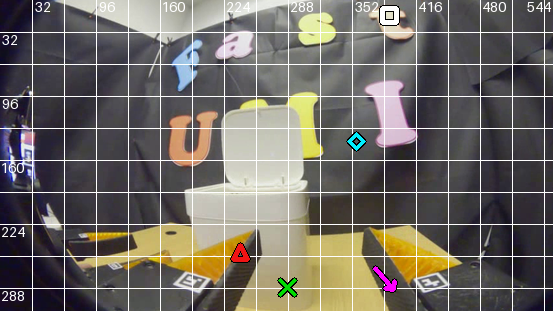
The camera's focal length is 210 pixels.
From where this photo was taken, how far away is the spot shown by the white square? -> 688 mm
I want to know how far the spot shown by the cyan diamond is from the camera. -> 748 mm
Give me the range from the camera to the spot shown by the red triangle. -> 116 mm
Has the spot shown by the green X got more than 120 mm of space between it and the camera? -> yes
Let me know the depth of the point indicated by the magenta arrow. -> 70 mm
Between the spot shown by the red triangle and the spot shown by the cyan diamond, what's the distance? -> 724 mm
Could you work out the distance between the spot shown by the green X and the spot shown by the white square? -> 1226 mm
